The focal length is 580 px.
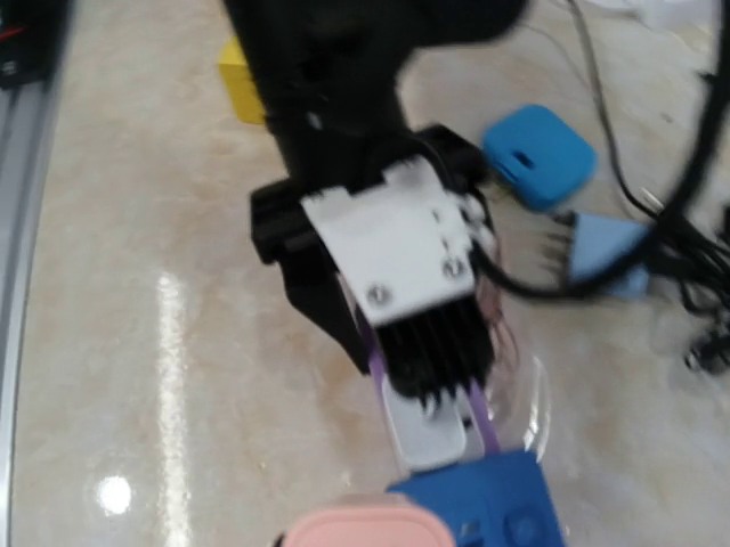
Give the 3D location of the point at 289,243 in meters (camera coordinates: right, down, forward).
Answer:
(-0.028, -0.012, 0.232)

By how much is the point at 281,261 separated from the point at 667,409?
8.70 inches

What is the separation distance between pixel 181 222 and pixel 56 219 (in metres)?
0.097

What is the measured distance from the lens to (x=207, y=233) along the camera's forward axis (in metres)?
0.362

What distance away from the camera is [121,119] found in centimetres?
41.3

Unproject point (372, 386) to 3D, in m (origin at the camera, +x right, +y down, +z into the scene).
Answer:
(0.007, 0.061, 0.311)

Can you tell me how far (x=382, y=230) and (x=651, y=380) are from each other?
199mm

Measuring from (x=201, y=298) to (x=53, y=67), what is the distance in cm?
27.3

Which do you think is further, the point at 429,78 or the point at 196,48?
the point at 196,48

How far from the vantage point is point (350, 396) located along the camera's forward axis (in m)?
0.310

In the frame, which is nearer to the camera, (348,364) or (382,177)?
(382,177)

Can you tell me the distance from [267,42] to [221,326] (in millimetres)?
180

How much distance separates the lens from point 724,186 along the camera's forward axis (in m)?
0.347

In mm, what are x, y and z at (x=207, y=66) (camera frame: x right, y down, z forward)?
(-118, -160, 428)

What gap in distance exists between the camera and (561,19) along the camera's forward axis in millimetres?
422

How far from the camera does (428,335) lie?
0.179 meters

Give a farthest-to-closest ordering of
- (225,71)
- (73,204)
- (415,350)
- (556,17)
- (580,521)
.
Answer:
(556,17), (73,204), (225,71), (580,521), (415,350)

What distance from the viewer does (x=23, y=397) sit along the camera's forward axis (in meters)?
0.324

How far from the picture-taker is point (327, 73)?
21.0cm

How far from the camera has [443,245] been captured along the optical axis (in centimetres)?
18.6

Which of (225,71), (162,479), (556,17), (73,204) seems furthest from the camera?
(556,17)

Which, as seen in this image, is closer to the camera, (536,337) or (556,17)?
(536,337)

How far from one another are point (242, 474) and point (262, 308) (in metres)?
0.096
